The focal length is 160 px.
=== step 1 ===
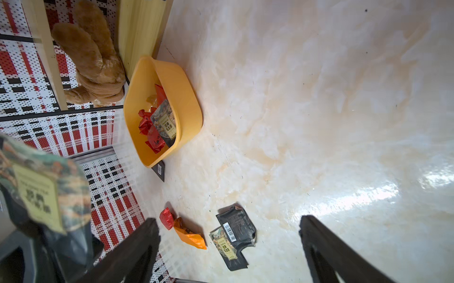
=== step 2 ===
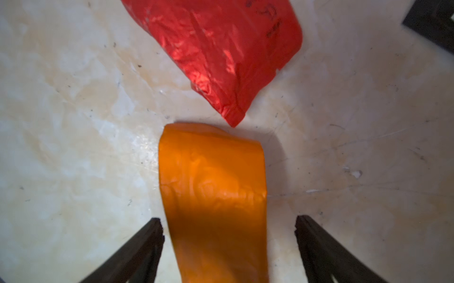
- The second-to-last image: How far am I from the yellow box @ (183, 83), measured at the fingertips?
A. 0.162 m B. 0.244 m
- B
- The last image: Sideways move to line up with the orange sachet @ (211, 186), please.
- Left 0.009 m
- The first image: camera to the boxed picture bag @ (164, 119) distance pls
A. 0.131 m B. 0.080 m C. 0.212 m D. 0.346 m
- D
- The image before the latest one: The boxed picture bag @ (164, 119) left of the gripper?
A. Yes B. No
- A
